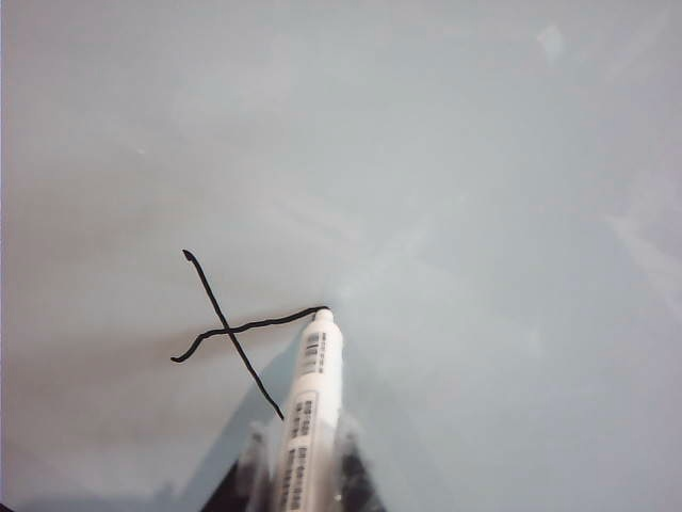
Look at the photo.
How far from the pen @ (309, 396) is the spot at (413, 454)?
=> Roughly 10.0 centimeters
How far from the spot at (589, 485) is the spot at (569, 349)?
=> Roughly 5.5 centimeters
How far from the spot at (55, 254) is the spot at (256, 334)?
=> Roughly 9.7 centimeters
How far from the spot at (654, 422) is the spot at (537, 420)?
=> Roughly 3.8 centimeters
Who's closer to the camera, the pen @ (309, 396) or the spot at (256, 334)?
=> The pen @ (309, 396)
